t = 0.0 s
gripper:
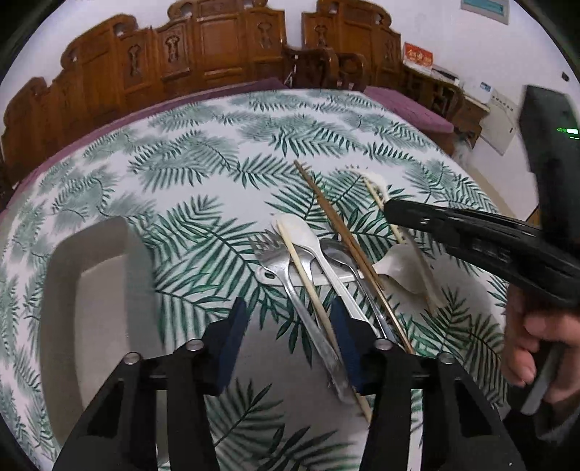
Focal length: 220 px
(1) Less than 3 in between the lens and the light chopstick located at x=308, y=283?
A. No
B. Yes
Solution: A. No
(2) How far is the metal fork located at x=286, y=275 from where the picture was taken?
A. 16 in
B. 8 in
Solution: B. 8 in
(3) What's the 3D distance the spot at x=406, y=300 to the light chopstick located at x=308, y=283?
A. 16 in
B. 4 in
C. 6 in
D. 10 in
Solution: B. 4 in
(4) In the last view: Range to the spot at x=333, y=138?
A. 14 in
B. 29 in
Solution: A. 14 in
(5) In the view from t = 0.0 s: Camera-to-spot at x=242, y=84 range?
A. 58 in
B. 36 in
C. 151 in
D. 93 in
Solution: B. 36 in
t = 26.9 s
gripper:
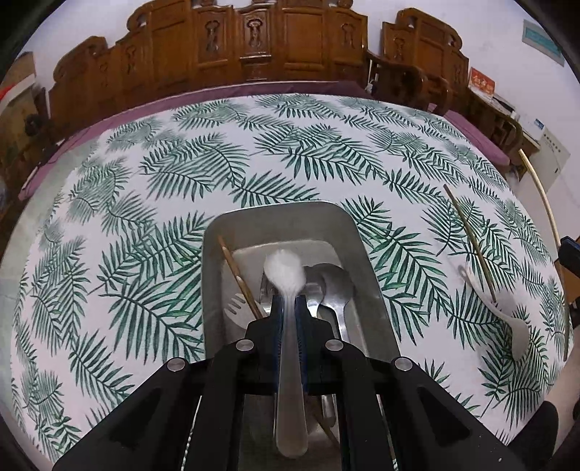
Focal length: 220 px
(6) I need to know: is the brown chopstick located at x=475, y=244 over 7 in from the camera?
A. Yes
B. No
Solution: A. Yes
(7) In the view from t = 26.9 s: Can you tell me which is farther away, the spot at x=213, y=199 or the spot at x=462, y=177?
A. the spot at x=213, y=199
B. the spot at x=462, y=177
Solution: B. the spot at x=462, y=177
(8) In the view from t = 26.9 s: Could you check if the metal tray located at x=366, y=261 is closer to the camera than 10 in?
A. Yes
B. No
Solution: A. Yes
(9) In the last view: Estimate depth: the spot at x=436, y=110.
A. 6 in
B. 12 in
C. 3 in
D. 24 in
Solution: D. 24 in
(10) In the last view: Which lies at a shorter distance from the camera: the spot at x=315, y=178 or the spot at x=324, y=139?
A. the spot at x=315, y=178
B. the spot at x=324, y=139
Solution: A. the spot at x=315, y=178
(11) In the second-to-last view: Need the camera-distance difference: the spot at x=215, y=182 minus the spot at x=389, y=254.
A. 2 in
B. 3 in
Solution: B. 3 in
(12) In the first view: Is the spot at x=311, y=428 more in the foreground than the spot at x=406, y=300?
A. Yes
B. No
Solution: A. Yes
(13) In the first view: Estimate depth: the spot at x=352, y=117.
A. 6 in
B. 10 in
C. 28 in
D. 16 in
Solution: D. 16 in
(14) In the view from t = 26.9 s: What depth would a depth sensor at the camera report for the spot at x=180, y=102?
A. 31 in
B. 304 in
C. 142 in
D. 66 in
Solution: A. 31 in
